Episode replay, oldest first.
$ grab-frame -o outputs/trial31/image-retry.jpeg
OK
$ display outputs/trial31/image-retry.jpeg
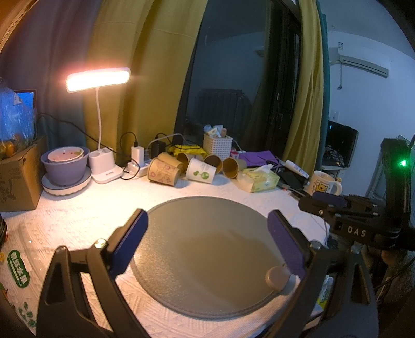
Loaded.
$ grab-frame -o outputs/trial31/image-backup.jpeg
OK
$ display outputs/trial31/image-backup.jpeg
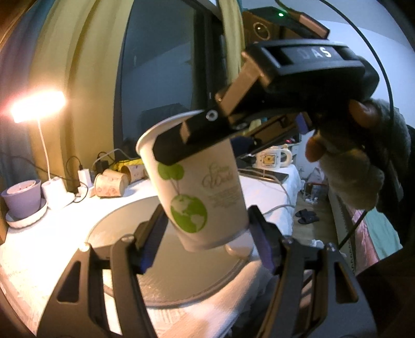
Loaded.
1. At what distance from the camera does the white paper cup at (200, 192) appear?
Roughly 9.0 cm.
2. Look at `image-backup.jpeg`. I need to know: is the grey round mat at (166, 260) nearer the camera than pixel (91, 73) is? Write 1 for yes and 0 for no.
1
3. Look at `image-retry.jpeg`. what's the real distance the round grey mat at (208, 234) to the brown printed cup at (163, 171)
My estimate is 22.5 cm.
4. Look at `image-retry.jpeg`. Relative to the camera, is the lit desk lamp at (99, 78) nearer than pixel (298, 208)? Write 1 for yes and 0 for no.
1
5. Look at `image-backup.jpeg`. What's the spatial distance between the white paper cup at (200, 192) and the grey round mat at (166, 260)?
Just about 16.6 cm.
